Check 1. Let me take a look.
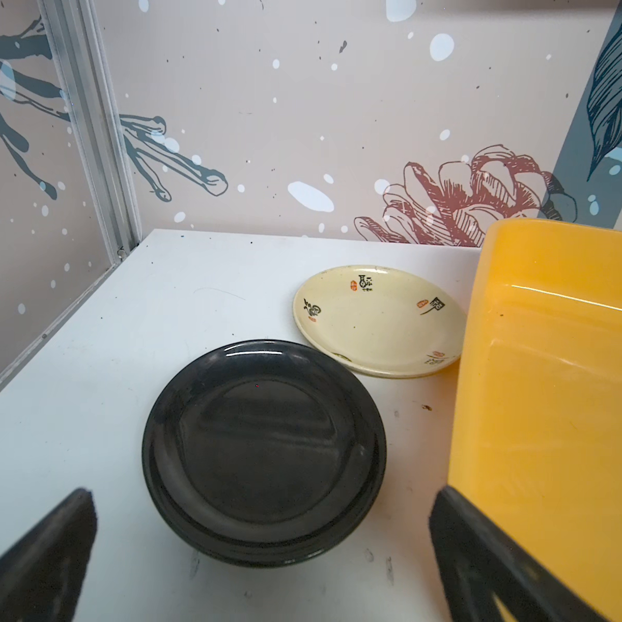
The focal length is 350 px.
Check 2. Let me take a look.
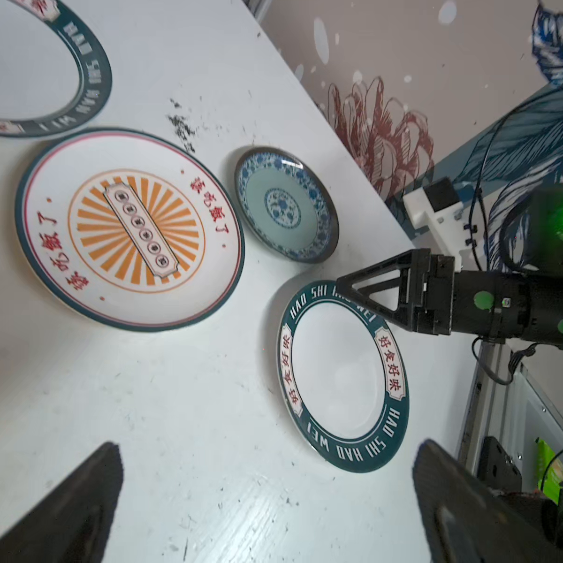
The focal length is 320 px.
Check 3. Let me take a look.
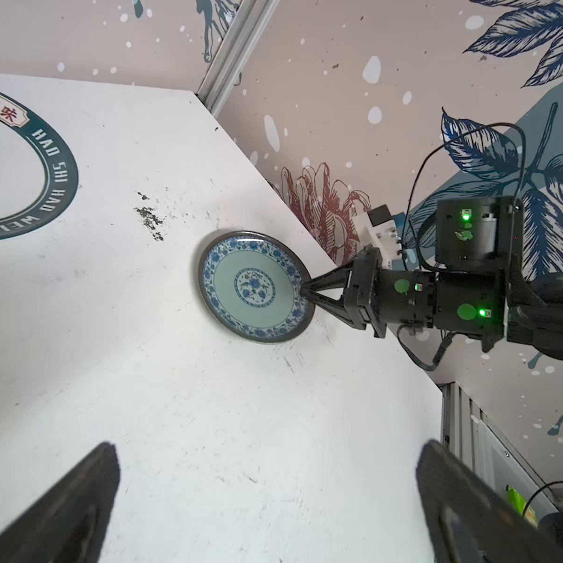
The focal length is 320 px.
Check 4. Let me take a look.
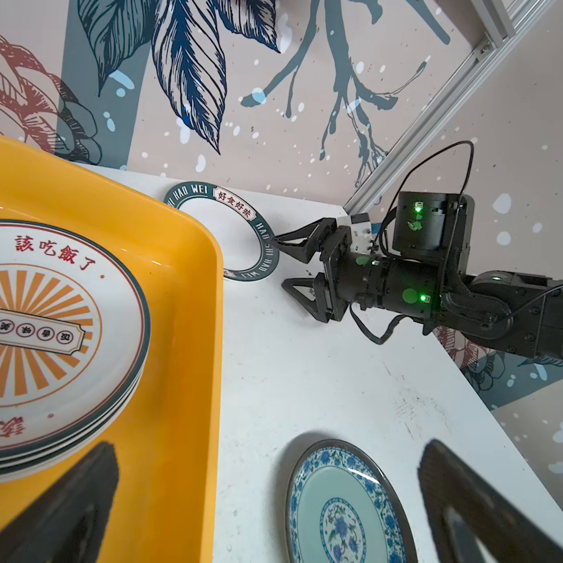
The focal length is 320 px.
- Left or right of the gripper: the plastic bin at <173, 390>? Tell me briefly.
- Going by the photo, left.
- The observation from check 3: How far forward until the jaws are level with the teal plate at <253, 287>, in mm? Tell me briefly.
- 296 mm forward.
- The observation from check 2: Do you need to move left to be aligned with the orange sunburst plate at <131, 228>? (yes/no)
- Yes
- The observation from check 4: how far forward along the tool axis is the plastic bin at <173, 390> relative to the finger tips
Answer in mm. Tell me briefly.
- I'd say 150 mm.
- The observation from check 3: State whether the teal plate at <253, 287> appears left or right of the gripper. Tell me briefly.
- Hmm, left.
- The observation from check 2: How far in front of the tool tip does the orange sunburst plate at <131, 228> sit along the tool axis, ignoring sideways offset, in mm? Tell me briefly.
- 197 mm along the approach axis.
